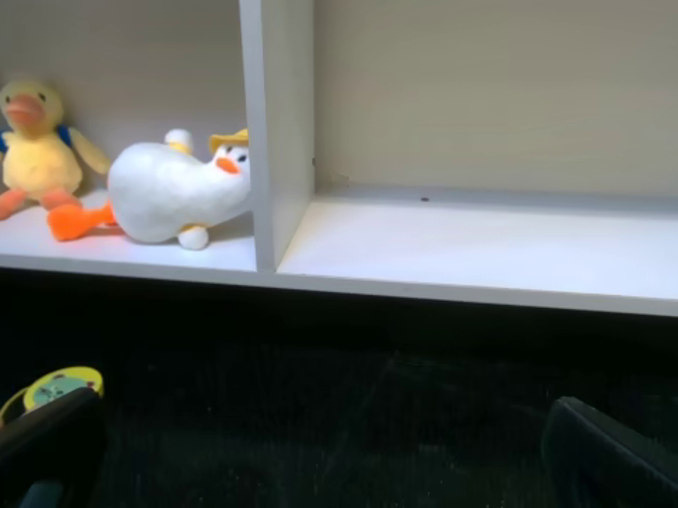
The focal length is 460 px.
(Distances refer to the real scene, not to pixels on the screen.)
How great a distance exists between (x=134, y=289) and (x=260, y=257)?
224 mm

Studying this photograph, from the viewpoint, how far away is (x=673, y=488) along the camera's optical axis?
6.4 centimetres

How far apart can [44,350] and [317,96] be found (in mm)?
338

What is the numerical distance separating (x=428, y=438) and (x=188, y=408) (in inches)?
6.63

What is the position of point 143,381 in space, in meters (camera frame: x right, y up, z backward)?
(-0.152, -0.099, -0.351)

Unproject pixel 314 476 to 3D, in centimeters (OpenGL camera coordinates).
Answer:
(-1.5, -13.5, -27.7)

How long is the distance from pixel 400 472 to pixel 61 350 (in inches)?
11.77

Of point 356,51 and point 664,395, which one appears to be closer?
point 664,395

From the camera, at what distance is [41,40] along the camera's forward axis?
435 millimetres

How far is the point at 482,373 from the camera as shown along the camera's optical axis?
1.193 feet

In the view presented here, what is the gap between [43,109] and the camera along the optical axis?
0.410 m

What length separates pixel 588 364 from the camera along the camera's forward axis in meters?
0.373

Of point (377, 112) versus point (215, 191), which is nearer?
point (215, 191)

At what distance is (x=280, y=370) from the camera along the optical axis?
364 mm

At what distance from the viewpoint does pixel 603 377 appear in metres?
0.360

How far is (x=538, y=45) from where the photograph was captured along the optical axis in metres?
0.420

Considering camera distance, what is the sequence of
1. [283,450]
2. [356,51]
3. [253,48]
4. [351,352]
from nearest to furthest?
[253,48] < [283,450] < [351,352] < [356,51]
